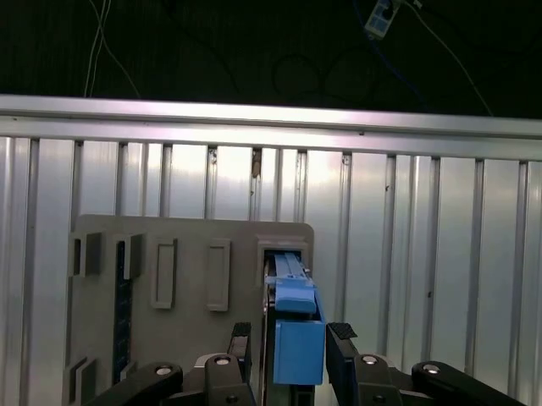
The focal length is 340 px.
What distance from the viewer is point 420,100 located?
1.14m

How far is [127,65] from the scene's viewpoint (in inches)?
44.89

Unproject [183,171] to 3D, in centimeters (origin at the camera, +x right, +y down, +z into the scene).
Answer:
(-7.6, -3.2, 29.9)

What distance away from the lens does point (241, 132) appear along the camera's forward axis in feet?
0.98

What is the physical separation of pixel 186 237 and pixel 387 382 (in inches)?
8.61

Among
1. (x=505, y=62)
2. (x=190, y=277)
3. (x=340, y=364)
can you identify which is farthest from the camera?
(x=505, y=62)

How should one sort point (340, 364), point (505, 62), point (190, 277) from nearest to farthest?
point (340, 364) → point (190, 277) → point (505, 62)

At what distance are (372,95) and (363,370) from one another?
45.69 inches

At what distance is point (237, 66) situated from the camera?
3.724 ft

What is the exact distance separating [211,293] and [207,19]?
1.12m

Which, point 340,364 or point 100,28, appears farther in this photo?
point 100,28

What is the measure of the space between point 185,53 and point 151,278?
3.446ft

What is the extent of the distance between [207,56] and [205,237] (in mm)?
1015

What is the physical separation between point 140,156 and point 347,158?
0.611ft

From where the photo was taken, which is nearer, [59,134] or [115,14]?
[59,134]

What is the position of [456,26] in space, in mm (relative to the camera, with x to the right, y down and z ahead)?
(637, -615, 1132)

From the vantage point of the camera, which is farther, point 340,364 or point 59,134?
point 59,134

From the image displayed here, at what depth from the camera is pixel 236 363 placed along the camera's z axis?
109 millimetres

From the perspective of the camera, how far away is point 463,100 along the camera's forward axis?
1138 mm

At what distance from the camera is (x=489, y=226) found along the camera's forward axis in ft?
0.99

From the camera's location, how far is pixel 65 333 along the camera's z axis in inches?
11.72

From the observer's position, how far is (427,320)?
11.94 inches

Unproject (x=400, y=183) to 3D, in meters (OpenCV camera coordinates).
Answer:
(0.117, -0.021, 0.300)
